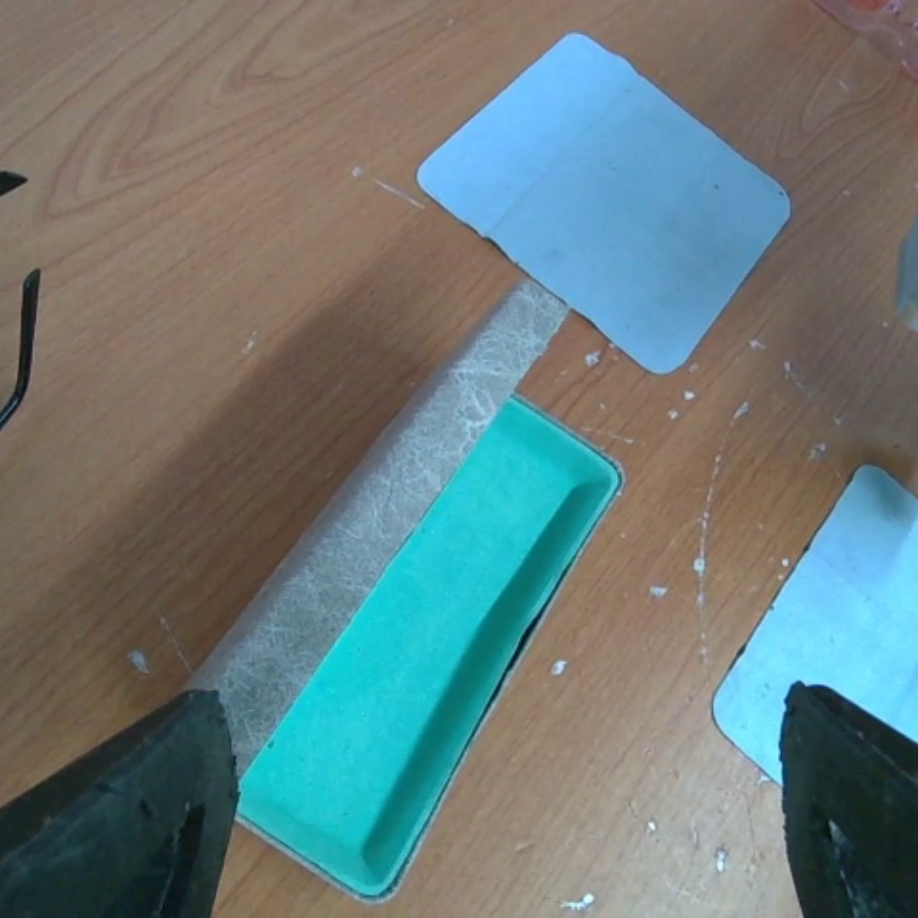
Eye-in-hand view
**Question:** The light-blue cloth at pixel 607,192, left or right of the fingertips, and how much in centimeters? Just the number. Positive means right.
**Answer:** 5

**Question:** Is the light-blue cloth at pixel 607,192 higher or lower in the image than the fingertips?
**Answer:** higher

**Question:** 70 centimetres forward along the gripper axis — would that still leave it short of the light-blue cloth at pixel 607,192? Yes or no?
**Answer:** no

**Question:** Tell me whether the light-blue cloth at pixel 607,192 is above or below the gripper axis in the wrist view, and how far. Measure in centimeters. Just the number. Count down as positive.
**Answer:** -4

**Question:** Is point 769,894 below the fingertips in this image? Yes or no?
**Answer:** yes

